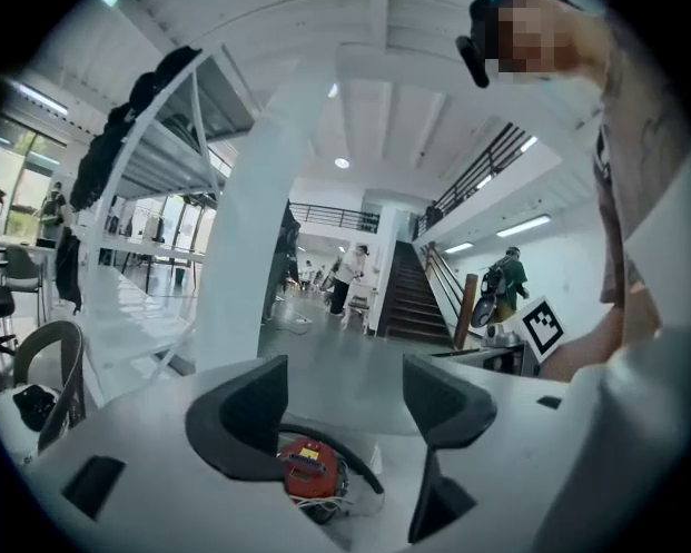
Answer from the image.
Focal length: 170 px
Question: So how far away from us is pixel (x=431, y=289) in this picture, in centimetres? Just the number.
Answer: 373.9

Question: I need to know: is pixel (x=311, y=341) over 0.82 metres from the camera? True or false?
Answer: True

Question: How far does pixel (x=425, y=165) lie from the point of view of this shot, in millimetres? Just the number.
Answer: 5450

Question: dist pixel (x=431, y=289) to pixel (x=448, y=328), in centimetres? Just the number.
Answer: 123.8

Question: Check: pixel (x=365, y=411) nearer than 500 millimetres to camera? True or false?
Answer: False

